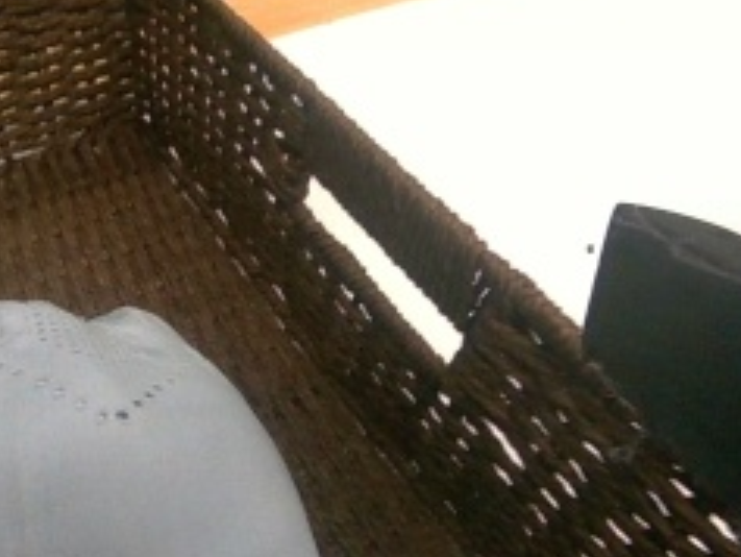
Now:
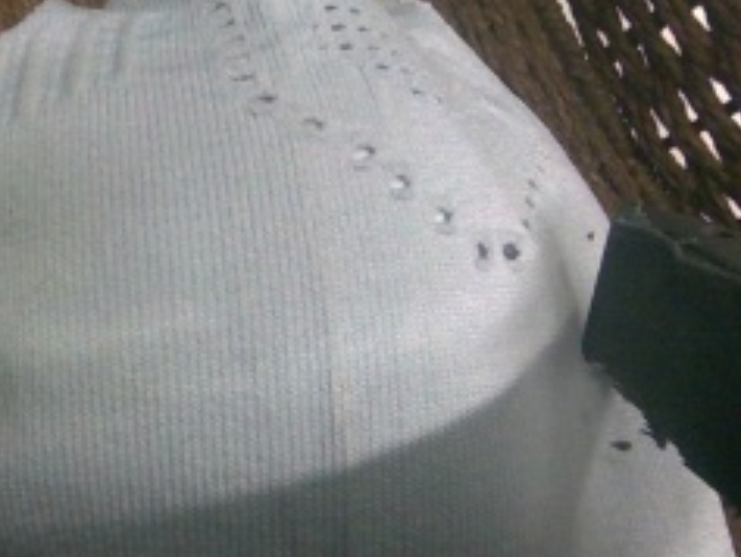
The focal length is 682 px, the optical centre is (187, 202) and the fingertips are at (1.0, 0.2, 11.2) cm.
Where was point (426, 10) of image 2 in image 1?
[135, 314]
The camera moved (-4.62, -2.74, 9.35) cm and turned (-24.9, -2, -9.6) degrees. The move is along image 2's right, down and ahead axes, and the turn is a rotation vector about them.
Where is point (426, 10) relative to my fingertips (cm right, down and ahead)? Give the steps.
Same point in image 1: (135, 314)
Lens distortion: small
With the camera's turn undone = (135, 314) rotated by (24.9, 2, 9.6) degrees = (165, 5)
Parallax in x = 165 − 426 = -261 px
Pixels from centre = 165 − 187 = -22 px
Depth = (focal length × move right − pixels from centre × move ahead) / parallax = (682 × (-4.62) − (-22) × 9.35) / (-261) = (-3150.84 − (-205.7)) / (-261) = -2945.14 / (-261) = 11.3 cm
Right of the camera = (x − centre x) × depth / focal length = (426 − 187) × 11.3 / 682 = 4.0 cm
Down from the camera = (y − centre y) × depth / focal length = (10 − 202) × 11.3 / 682 = -3.2 cm
From the fingertips = (right, down, depth) − fingertips = (4.0, -3.2, 11.3) − (1.0, 0.2, 11.2) = (3.0, -3.4, 0.1) cm
Would the fingertips close on that exact spot? no
